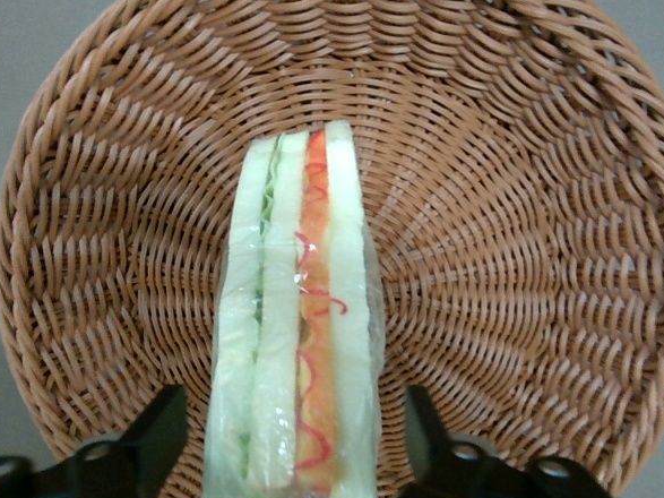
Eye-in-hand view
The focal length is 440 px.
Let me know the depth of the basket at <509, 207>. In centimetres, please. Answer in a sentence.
The scene depth at the basket at <509, 207> is 20.9 cm.
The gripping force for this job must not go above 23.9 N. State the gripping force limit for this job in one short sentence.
The gripping force limit is 23.9 N.
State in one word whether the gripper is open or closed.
Open
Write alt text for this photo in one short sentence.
A plastic-wrapped sandwich lies in a round woven basket between two black gripper fingers.
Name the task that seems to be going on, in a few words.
Picking or placing a wrapped sandwich
